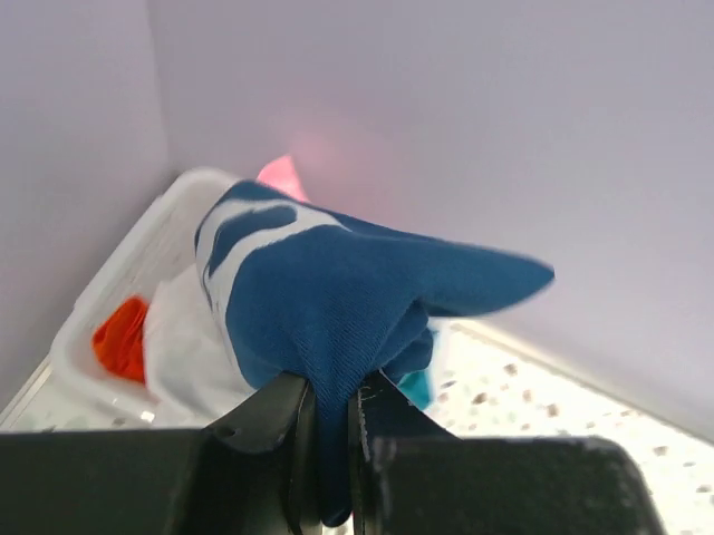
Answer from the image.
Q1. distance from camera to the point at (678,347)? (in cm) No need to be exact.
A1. 53

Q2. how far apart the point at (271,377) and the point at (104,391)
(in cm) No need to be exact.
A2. 33

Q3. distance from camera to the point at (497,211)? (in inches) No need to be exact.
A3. 18

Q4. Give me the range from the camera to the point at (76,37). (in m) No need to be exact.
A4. 0.34

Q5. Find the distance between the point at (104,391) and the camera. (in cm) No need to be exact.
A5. 37

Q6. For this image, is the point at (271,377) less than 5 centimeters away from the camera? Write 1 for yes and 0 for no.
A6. 0

